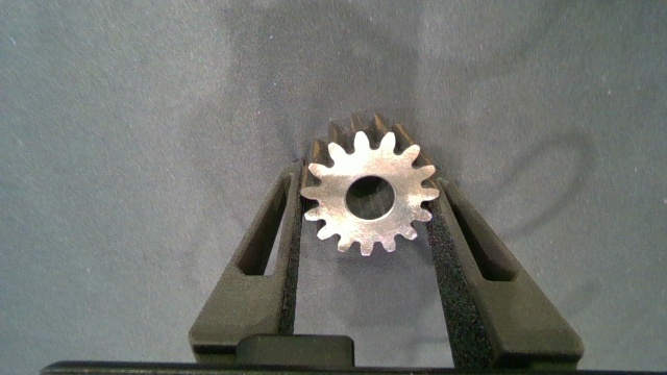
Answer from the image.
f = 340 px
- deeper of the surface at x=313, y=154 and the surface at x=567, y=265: The surface at x=567, y=265
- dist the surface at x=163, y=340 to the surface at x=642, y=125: 222mm
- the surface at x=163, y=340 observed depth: 162mm
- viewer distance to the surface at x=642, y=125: 124mm
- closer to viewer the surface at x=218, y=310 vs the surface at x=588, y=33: The surface at x=218, y=310
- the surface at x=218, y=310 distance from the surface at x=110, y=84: 91mm
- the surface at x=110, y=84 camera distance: 113mm
